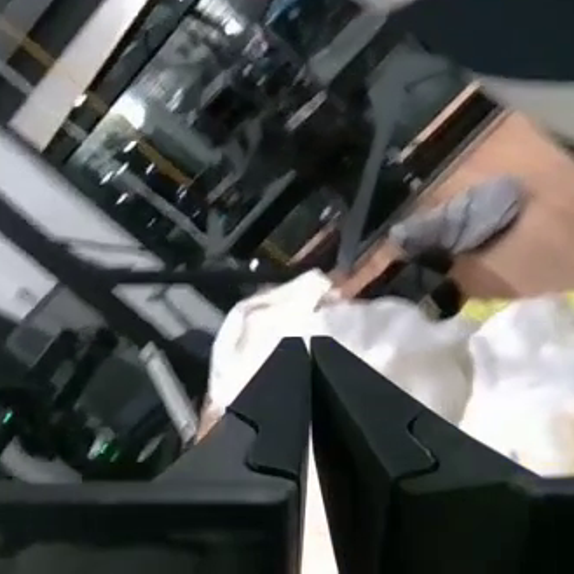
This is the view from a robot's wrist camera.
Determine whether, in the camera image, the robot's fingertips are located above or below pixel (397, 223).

In the camera image, the robot's fingertips are below pixel (397, 223).

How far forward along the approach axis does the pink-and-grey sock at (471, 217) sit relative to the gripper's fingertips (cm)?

I'd say 39.7 centimeters.

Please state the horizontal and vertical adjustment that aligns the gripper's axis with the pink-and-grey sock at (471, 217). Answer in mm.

Shift 181 millimeters right and 87 millimeters down.

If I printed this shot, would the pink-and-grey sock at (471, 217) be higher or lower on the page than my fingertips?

The pink-and-grey sock at (471, 217) is higher in the shot.

